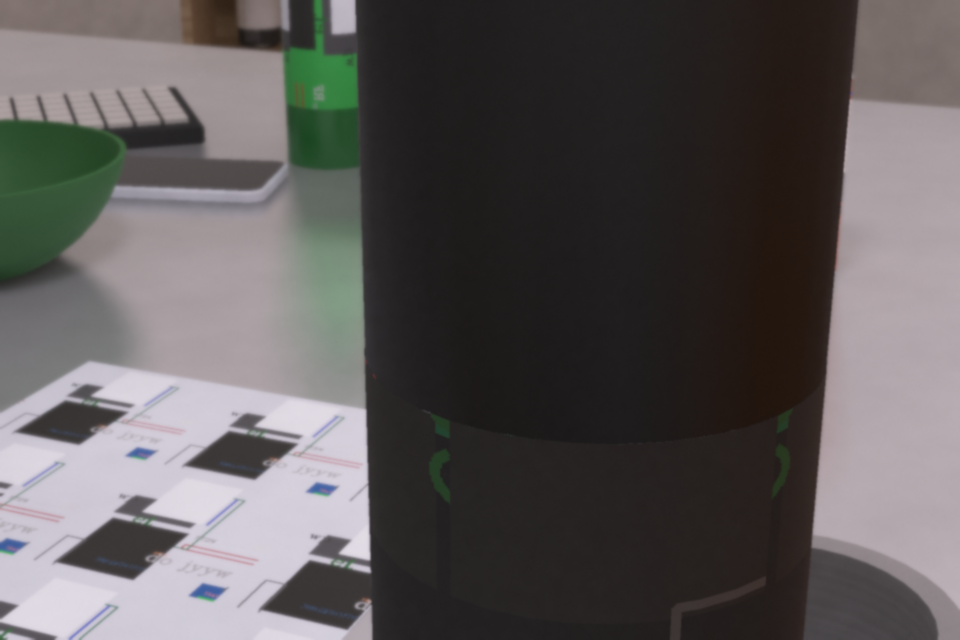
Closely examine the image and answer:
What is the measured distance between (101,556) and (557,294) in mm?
329

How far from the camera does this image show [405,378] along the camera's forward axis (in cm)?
27.0

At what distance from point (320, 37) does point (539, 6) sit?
2.489ft

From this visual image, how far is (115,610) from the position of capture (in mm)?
498

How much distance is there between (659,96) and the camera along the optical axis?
23.5 centimetres

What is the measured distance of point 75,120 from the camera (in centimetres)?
106.9

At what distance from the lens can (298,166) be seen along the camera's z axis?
1.009m

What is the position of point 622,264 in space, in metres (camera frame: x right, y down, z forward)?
(0.023, -0.009, 0.244)

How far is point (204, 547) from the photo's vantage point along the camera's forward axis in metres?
0.536

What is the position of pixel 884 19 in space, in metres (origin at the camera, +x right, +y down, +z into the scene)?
(0.880, -0.653, 3.350)

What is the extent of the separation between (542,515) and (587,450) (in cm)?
1.5

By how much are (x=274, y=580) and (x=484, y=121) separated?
306 millimetres

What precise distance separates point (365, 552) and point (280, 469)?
7.4cm

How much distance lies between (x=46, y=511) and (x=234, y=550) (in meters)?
0.078

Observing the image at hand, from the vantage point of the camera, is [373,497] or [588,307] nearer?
[588,307]

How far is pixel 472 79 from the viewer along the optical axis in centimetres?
24.0

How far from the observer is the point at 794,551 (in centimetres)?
28.4

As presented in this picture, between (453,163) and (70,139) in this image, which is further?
(70,139)

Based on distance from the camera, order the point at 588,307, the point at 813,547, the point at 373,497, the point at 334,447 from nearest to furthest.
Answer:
the point at 588,307 → the point at 373,497 → the point at 813,547 → the point at 334,447

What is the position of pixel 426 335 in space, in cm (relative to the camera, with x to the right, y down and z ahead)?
(-0.9, 0.3, 26.2)

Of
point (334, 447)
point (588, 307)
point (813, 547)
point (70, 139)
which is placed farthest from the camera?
point (70, 139)

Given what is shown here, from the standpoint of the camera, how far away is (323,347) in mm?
712
